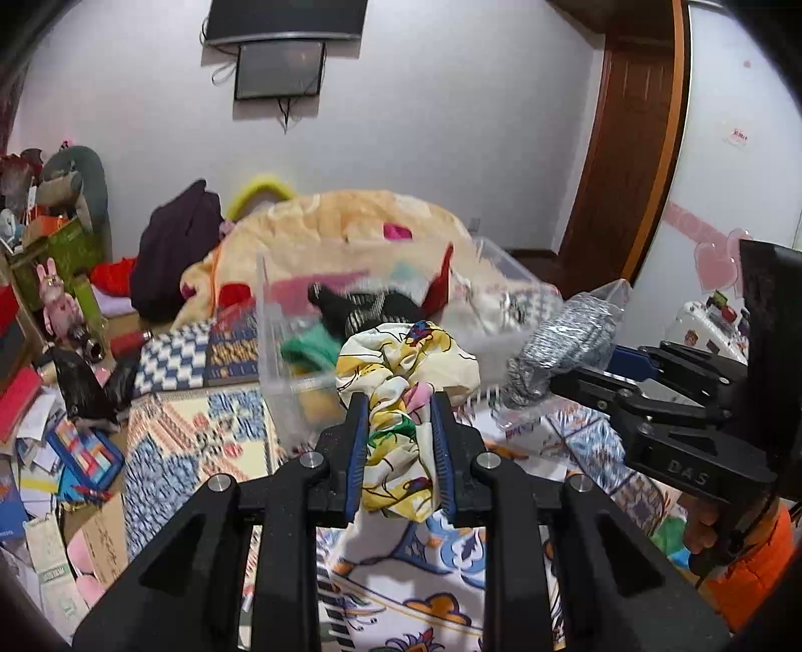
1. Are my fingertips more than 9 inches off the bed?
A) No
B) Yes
A) No
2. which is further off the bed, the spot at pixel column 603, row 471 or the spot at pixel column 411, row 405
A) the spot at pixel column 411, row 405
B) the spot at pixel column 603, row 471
A) the spot at pixel column 411, row 405
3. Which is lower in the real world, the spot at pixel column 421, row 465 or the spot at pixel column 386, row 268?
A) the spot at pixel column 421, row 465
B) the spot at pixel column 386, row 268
B) the spot at pixel column 386, row 268
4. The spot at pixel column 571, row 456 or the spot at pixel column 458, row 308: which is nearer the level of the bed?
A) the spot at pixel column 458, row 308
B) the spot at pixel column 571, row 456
B) the spot at pixel column 571, row 456
